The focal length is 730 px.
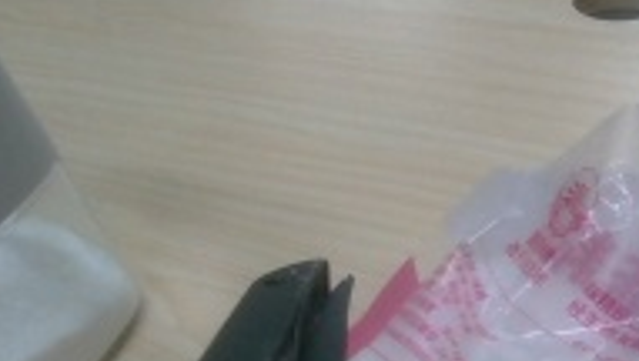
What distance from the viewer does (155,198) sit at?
331 millimetres

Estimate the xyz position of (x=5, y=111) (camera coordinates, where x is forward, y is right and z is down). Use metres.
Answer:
(0.216, -0.084, -0.018)

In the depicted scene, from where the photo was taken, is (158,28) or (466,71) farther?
(158,28)

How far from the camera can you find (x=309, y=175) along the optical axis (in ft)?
1.046

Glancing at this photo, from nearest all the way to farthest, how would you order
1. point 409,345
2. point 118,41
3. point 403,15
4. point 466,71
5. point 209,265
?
point 409,345 → point 209,265 → point 466,71 → point 403,15 → point 118,41

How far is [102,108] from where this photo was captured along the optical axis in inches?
16.03

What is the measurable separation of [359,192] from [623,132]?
136 millimetres

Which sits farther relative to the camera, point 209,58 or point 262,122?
point 209,58

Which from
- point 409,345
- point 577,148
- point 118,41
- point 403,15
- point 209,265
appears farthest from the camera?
point 118,41

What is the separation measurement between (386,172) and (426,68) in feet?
0.269

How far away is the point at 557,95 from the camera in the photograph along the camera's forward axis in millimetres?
325

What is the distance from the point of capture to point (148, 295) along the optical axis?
0.283m

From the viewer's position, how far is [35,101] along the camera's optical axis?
43.0cm

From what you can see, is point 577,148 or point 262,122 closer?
point 577,148

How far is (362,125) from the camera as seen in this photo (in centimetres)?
34.0

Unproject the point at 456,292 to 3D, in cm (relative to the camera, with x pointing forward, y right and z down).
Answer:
(18.3, 3.5, 2.9)

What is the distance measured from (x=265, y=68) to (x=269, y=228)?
0.131 m

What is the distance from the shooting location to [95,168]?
0.362 m

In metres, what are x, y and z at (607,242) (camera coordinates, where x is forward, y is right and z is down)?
(0.181, 0.075, 0.016)

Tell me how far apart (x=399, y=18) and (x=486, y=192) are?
228mm

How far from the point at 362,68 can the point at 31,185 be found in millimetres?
197

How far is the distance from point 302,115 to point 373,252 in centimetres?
10.7

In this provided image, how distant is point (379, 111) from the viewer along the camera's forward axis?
34.6 centimetres
